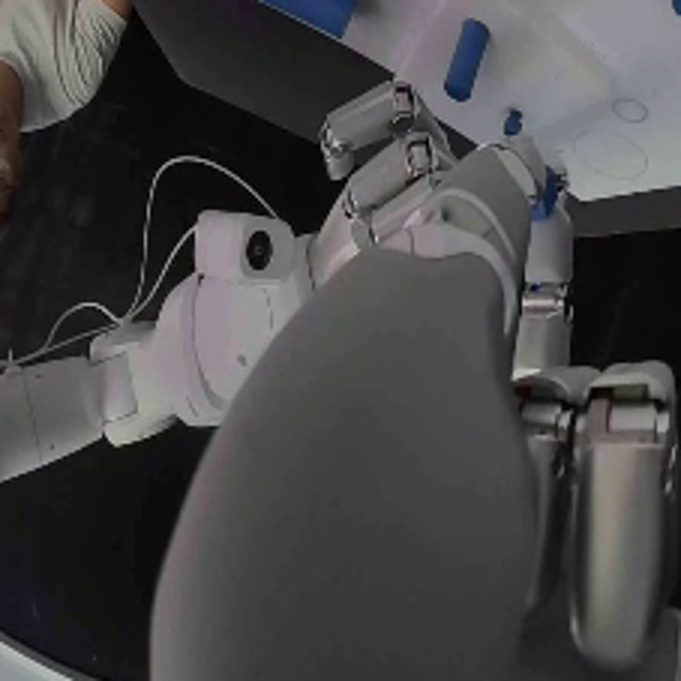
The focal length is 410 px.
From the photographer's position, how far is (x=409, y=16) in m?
0.229

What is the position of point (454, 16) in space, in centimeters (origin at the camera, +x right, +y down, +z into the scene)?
(5.5, -14.5, 19.3)

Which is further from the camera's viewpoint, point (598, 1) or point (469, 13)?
point (469, 13)

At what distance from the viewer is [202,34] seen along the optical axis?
0.397 metres

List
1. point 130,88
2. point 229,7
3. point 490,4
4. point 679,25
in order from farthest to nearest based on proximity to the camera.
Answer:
point 130,88
point 229,7
point 490,4
point 679,25

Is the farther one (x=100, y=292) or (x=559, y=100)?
(x=100, y=292)

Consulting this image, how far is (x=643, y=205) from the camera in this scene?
288 millimetres

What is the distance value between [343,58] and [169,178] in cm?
98.2

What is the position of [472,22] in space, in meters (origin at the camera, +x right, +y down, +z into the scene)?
(0.063, -0.138, 0.185)

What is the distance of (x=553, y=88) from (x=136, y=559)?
122.3cm

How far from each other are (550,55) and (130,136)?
4.106ft

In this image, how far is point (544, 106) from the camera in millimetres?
224

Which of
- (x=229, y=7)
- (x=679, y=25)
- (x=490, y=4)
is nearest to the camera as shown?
(x=679, y=25)

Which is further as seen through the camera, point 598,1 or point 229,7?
point 229,7

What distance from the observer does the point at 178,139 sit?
115.8 cm

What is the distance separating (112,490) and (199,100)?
2.920ft

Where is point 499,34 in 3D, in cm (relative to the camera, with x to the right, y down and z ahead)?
(7.9, -13.6, 18.6)

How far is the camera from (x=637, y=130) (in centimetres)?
20.3

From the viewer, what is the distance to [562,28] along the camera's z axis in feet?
0.547

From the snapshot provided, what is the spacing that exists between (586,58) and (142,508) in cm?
116.7

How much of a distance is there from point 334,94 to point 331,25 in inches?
7.48

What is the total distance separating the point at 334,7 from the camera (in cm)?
21.7

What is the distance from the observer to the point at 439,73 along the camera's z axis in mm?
251
